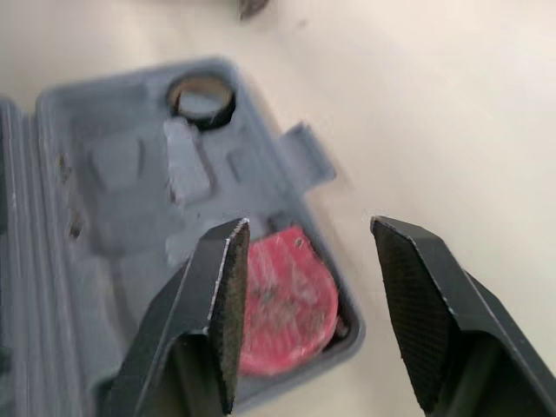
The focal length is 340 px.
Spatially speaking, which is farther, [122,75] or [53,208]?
[122,75]

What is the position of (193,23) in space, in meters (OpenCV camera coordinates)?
(-0.072, -0.151, 0.269)

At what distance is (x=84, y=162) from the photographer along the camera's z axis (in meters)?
0.19

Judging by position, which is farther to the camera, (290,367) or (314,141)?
(314,141)

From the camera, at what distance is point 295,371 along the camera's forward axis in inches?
5.43

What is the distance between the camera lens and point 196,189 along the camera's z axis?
187mm

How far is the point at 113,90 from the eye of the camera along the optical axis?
201 millimetres

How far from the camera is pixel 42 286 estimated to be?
14.5 cm

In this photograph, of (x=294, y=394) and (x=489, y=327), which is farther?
(x=294, y=394)

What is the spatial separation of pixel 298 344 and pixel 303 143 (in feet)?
0.38

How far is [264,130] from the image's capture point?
0.20 meters

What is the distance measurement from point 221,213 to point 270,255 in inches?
1.74

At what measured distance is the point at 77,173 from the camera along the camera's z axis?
0.19 meters

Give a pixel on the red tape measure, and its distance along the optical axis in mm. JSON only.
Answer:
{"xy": [282, 300], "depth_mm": 146}

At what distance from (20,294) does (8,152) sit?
0.08 metres

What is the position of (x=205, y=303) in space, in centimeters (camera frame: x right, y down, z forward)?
(-1.4, 1.7, 6.2)

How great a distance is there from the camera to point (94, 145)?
0.20 meters

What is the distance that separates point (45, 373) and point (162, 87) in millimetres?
166
